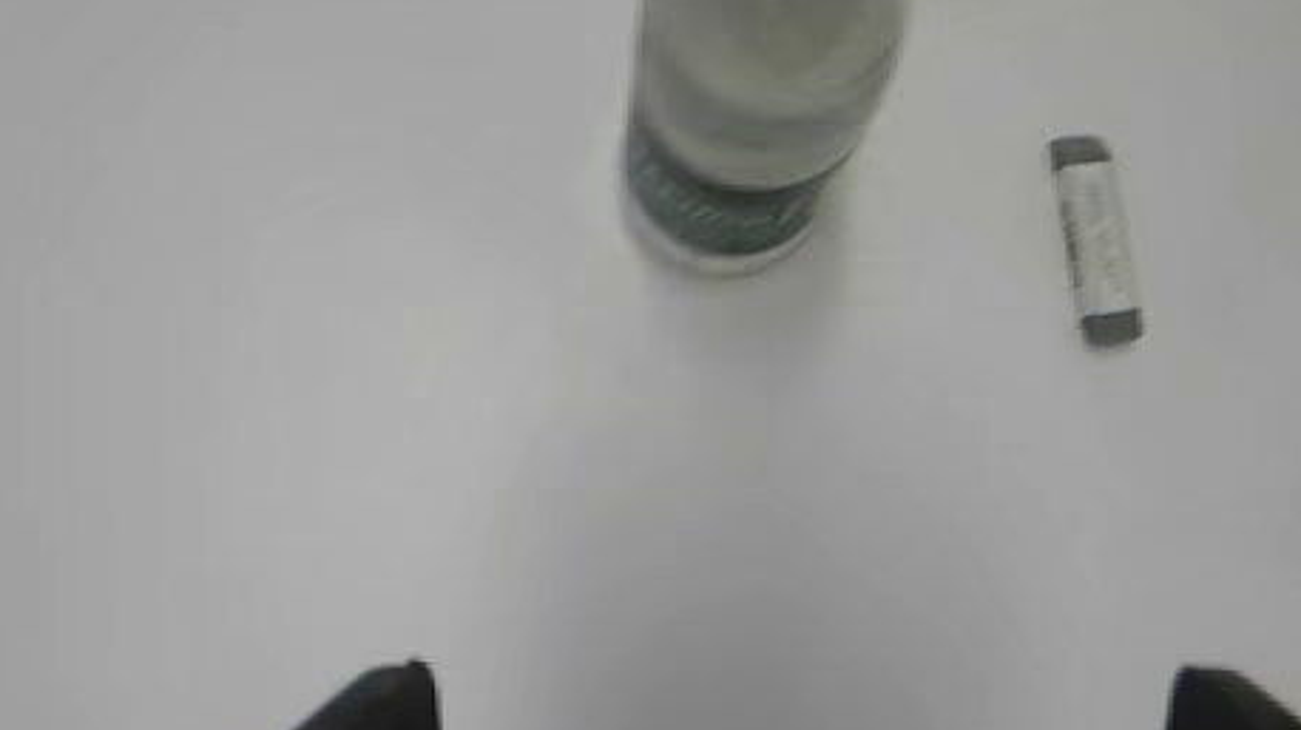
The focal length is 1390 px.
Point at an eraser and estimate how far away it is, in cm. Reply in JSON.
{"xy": [1092, 240], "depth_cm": 40.5}
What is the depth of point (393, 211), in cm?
38.3
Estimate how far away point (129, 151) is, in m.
0.374
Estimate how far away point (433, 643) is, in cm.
36.3
